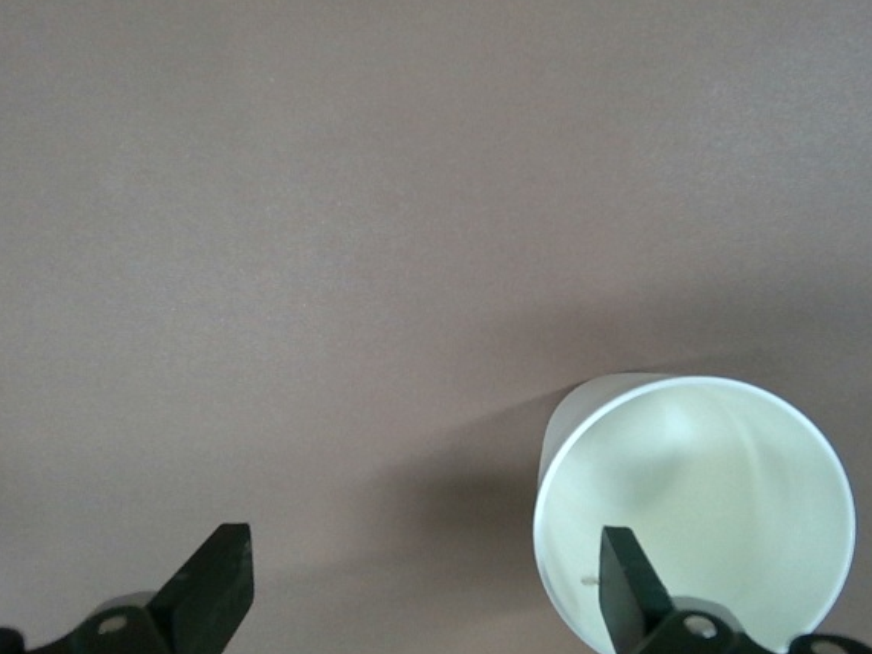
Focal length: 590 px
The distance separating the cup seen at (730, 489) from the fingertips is 109 millimeters.
